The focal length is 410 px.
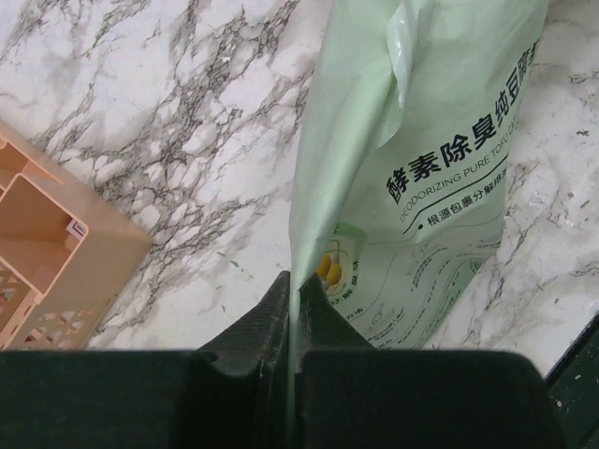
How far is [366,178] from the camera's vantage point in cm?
14.2

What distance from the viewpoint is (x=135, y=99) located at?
422 millimetres

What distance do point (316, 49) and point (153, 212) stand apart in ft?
0.730

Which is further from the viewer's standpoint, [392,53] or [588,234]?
[588,234]

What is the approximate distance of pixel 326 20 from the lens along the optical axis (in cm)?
38.6

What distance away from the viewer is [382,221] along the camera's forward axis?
0.525 feet

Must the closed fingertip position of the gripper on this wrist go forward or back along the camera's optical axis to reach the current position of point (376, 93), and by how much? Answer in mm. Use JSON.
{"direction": "back", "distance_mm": 32}

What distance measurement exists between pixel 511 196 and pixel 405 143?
23.8 centimetres

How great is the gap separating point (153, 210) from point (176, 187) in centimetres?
3.1

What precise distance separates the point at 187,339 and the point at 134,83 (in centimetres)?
26.4

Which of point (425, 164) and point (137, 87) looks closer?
point (425, 164)

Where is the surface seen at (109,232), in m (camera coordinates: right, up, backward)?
(-0.154, -0.007, -0.336)

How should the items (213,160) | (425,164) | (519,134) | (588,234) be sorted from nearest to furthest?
1. (425,164)
2. (588,234)
3. (519,134)
4. (213,160)

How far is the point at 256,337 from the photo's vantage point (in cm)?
8.6

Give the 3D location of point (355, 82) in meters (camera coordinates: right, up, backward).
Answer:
(0.017, 0.043, -0.123)

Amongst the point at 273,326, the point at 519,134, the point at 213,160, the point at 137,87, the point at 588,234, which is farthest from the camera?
the point at 137,87

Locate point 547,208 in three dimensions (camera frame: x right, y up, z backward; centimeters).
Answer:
(20.5, 1.4, -32.3)

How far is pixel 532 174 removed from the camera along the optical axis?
1.080 feet

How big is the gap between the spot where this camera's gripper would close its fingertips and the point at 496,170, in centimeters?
9.7

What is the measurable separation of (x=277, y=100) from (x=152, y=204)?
158 millimetres

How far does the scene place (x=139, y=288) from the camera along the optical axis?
1.293 feet

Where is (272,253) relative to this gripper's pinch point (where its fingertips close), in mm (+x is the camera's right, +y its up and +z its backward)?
(-24, -6, -220)

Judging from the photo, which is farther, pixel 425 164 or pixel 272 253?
pixel 272 253

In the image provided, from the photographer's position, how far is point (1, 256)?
32.3cm

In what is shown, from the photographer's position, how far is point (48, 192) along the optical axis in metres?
0.326

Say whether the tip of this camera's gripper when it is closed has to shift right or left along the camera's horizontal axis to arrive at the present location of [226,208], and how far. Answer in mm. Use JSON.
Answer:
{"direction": "left", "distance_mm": 68}

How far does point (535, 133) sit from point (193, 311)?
34.1 centimetres
